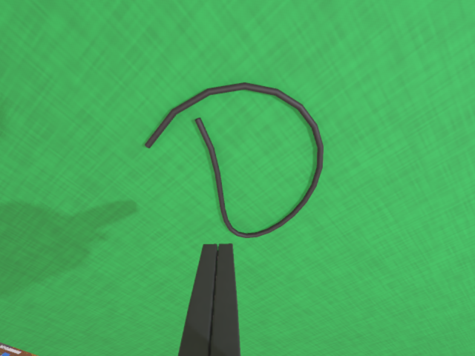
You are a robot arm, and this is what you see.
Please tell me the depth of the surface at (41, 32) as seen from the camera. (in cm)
14.0 centimeters
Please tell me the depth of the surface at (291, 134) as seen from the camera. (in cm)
17.5 centimeters
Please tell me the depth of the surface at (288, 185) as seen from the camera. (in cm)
19.8 centimeters
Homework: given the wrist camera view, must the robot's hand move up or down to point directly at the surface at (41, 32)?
up
